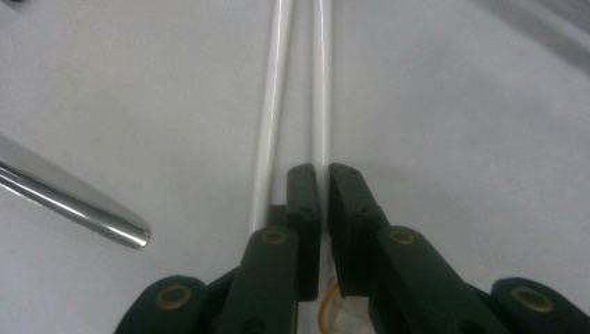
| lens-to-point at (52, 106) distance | 11.7 cm |
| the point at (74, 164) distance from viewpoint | 11.6 cm |
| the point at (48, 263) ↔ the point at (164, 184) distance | 5.5 cm |
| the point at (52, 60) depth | 11.7 cm |
